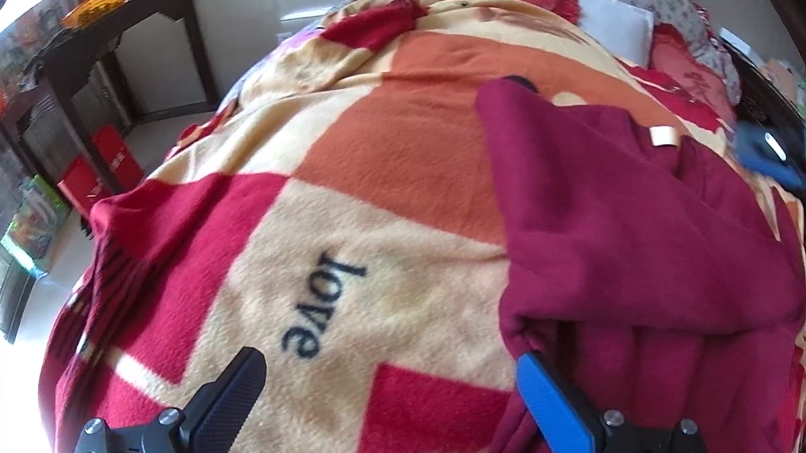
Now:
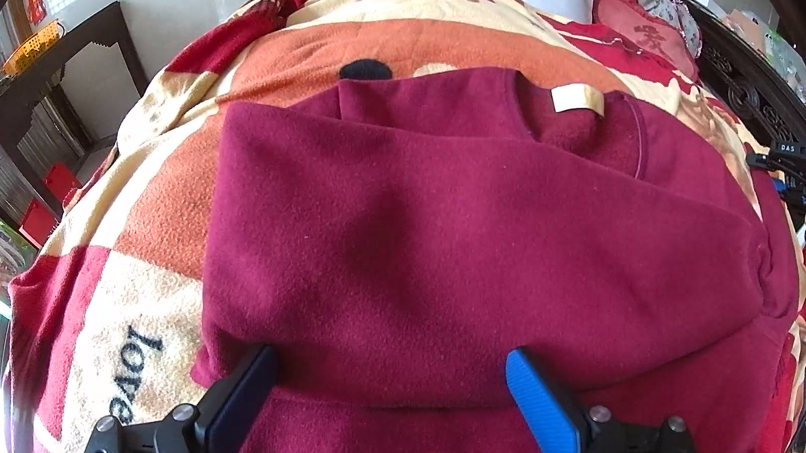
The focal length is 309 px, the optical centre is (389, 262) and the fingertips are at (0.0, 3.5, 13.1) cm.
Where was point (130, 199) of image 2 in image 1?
[305, 137]
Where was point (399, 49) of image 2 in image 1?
[543, 74]
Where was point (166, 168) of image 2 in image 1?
[349, 118]
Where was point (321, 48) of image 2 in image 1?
[476, 56]
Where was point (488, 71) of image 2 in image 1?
[612, 110]
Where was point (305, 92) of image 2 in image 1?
[468, 90]
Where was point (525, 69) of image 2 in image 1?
[629, 109]
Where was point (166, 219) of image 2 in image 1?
[367, 160]
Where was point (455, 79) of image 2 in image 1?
[593, 111]
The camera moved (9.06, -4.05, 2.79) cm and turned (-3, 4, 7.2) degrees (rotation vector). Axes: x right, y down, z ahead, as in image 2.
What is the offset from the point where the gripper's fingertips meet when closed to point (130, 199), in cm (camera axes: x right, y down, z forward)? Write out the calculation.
In image 1: (305, 137)
Lens distortion: too large to triangulate
Depth ≈ 14.7 cm
Right of the camera ≈ -16.9 cm
Down from the camera ≈ -4.2 cm
From the fingertips = (right, down, depth) - fingertips = (-16.9, -4.2, 14.7) - (0.0, 3.5, 13.1) = (-16.9, -7.7, 1.6) cm
Between the fingers? no
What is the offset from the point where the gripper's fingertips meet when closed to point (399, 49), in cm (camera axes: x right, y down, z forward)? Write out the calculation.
In image 1: (543, 74)
Lens distortion: too large to triangulate
Depth ≈ 18.3 cm
Right of the camera ≈ 0.7 cm
Down from the camera ≈ -15.2 cm
From the fingertips = (right, down, depth) - fingertips = (0.7, -15.2, 18.3) - (0.0, 3.5, 13.1) = (0.7, -18.7, 5.2) cm
Between the fingers? no
